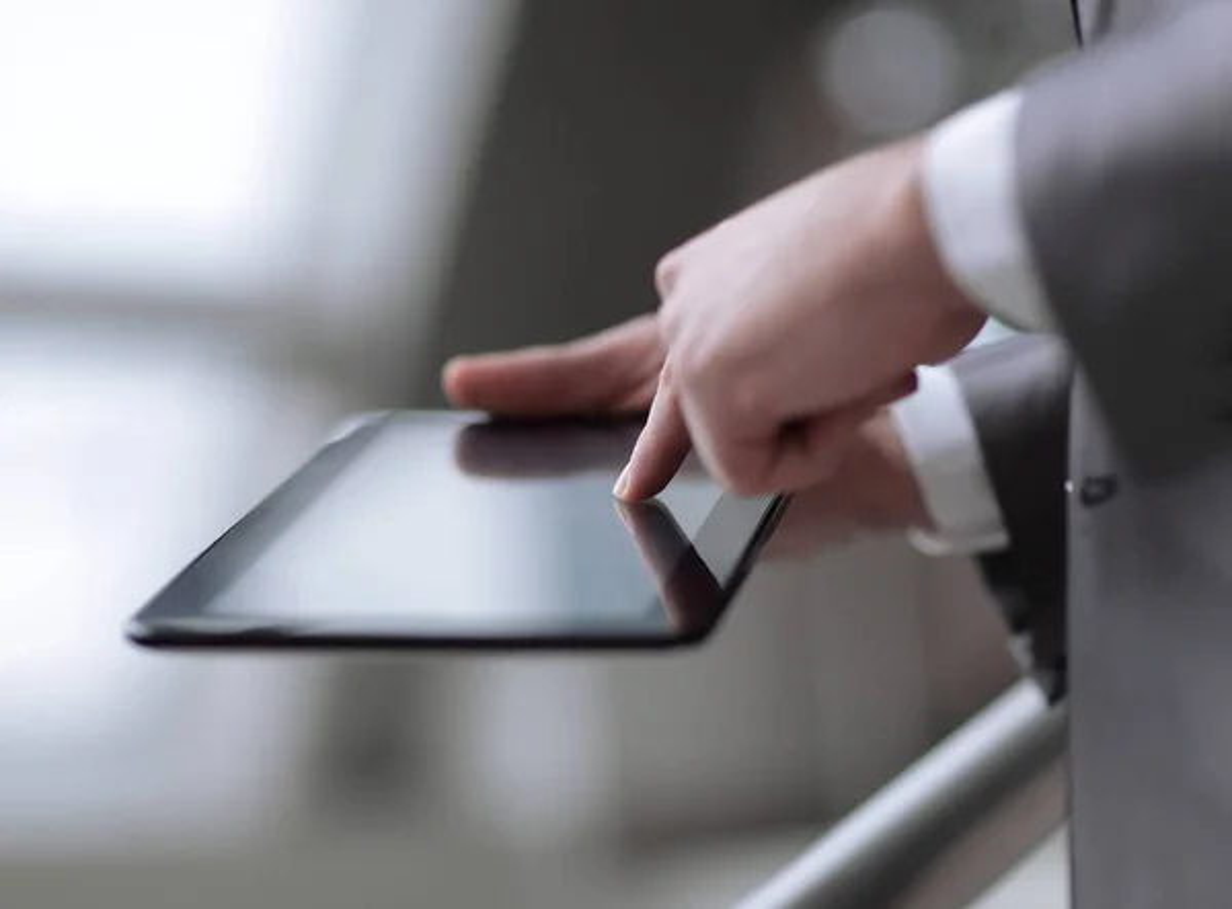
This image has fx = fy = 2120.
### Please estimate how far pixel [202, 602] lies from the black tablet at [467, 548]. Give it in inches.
Measured in 3D, the distance from pixel [202, 602] to the black tablet at [467, 548] is 3.7 inches.

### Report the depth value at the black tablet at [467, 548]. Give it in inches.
In this image, the depth of the black tablet at [467, 548] is roughly 25.7 inches.

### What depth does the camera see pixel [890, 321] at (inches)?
The camera sees pixel [890, 321] at a depth of 25.6 inches.

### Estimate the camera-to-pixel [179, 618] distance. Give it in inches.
Along the camera's viewing axis, pixel [179, 618] is 22.8 inches out.

